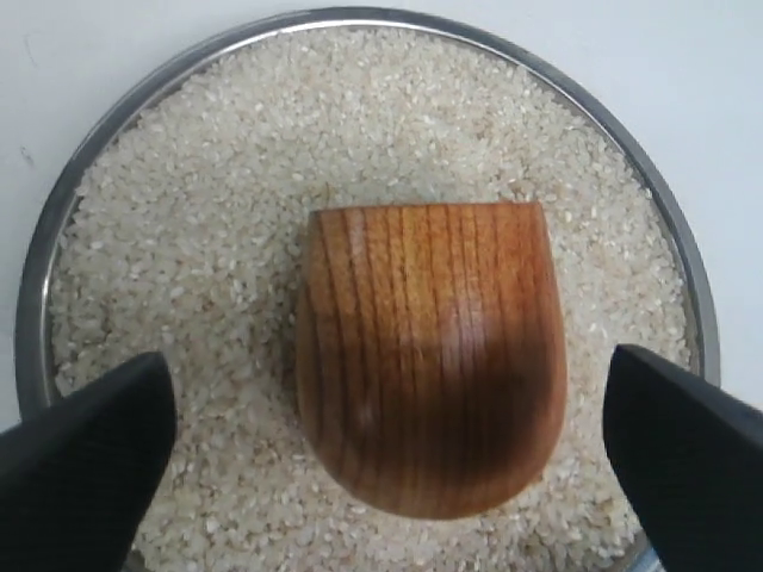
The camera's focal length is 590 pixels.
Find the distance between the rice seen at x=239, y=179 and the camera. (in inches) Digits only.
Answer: 7.7
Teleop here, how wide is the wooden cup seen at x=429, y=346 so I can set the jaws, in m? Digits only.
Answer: 0.067
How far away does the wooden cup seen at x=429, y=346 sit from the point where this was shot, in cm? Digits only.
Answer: 12.9
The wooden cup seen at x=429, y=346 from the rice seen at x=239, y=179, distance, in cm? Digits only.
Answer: 9.9
